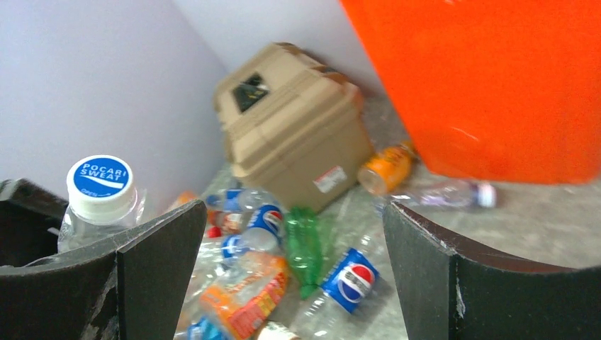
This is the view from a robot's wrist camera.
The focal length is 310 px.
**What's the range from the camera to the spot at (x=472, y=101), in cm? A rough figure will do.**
37 centimetres.

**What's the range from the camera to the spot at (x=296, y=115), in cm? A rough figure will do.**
49 centimetres.

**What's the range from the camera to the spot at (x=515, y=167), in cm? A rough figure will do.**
43 centimetres.

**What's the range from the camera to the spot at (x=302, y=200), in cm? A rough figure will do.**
58 centimetres.

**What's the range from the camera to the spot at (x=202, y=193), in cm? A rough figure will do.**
94 centimetres.

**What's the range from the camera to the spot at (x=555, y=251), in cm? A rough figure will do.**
37 centimetres.

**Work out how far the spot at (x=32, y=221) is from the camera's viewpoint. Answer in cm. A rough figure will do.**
24 centimetres.

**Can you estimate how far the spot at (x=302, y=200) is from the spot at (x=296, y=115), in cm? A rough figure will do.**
17 centimetres.

